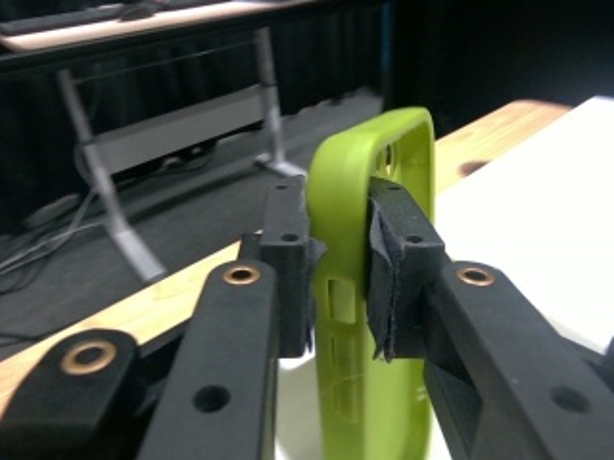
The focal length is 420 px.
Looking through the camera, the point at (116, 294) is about 135.6 centimeters away.
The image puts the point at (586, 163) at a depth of 41.6 centimeters.
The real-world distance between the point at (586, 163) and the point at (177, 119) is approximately 147.7 centimeters.
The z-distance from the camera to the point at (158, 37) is 89.2 centimeters.
